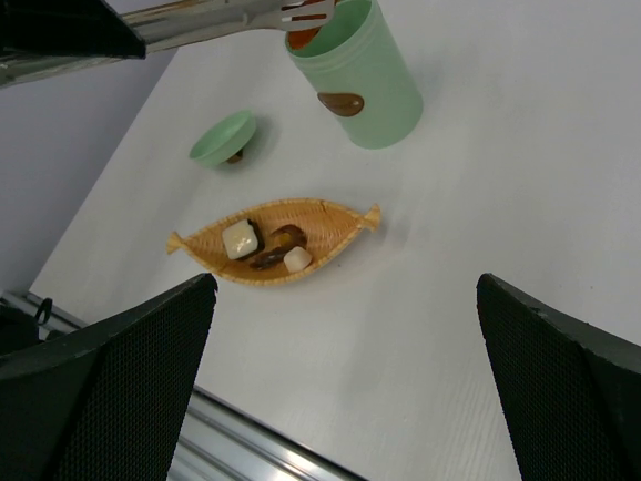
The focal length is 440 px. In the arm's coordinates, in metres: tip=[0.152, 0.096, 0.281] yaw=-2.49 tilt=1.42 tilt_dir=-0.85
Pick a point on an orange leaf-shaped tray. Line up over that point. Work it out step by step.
Orange leaf-shaped tray: at (329, 225)
Going straight down, the gripper lands at: (483, 393)
Error right in the picture ≈ -0.141 m
Error up in the picture ≈ 0.187 m
Picture right, in the arm's axes = (cos(yaw), sin(yaw)) = (cos(-2.49), sin(-2.49)) = (-0.795, -0.606)
Picture up, in the arm's axes = (-sin(yaw), cos(yaw)) = (0.606, -0.795)
Move = error right * picture right + error up * picture up = -0.141 * (-0.795, -0.606) + 0.187 * (0.606, -0.795) = (0.225, -0.063) m
New position = tip + move = (0.152, 0.096) + (0.225, -0.063) = (0.377, 0.033) m
Length of the move = sqrt(0.225^2 + (-0.063)^2) = 0.234 m
Lined up before the move (within 0.02 m)? 0.234 >= 0.02, so no
